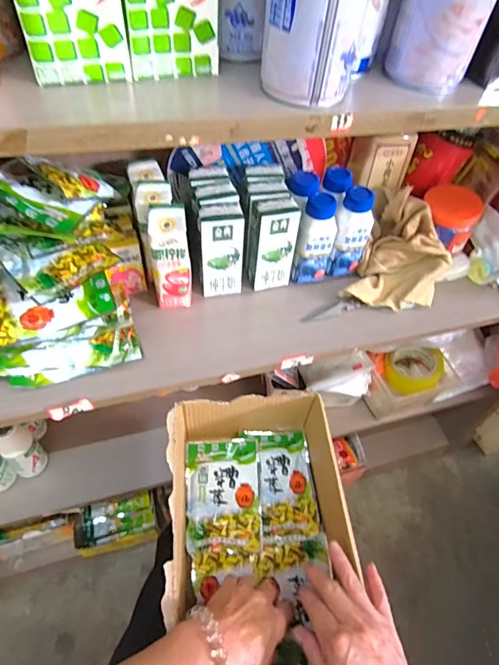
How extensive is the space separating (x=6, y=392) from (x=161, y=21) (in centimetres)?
40.7

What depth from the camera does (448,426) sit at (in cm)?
119.1

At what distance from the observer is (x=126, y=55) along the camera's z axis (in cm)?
27.1

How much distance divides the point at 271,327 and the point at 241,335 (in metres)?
0.045

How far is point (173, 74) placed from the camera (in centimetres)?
29.0

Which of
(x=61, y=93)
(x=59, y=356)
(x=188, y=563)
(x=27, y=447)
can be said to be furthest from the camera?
(x=27, y=447)

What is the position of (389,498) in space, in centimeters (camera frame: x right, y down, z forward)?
(39.3, 46.3, 114.2)

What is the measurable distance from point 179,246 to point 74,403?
0.218 metres

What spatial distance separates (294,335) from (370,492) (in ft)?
2.549

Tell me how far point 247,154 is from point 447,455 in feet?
3.736

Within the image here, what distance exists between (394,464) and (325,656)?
90.0 centimetres

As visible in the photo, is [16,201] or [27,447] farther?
[27,447]

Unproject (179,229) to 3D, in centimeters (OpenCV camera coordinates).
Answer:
(-8.2, -12.2, 47.3)

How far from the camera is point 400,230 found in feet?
2.006

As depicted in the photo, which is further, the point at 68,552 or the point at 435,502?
the point at 435,502

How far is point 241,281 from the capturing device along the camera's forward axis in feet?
1.933

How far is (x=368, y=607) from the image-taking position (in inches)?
15.64

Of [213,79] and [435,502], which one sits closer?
[213,79]

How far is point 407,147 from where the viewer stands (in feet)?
1.914

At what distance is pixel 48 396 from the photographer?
1.553ft

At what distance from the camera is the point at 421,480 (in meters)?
1.214

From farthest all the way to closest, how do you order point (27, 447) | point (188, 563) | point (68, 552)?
point (68, 552) > point (27, 447) > point (188, 563)

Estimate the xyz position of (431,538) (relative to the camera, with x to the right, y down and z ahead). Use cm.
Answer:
(48.3, 54.4, 107.8)
